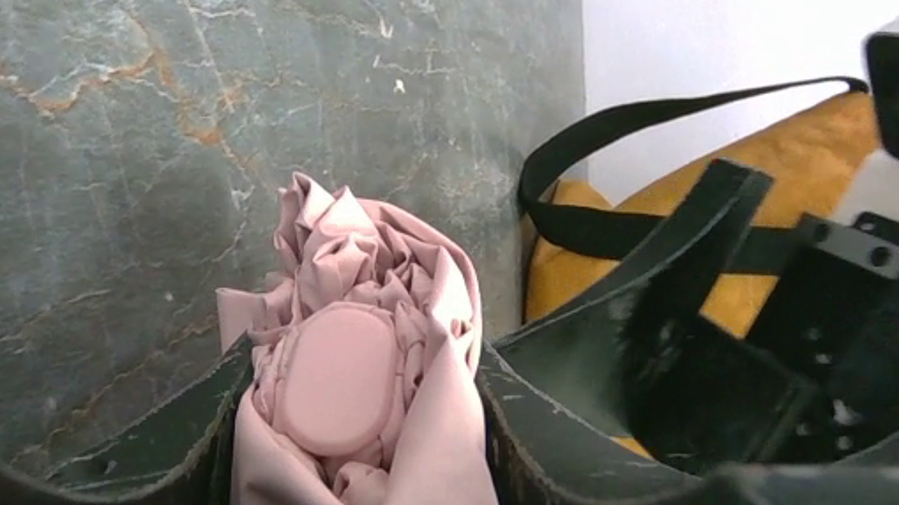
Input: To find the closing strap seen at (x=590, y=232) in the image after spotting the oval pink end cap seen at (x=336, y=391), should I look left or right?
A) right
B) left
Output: A) right
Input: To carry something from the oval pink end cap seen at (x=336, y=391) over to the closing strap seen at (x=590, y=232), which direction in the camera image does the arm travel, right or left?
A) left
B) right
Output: B) right
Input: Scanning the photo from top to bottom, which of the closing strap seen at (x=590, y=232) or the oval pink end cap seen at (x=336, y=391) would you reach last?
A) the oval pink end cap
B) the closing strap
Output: A) the oval pink end cap
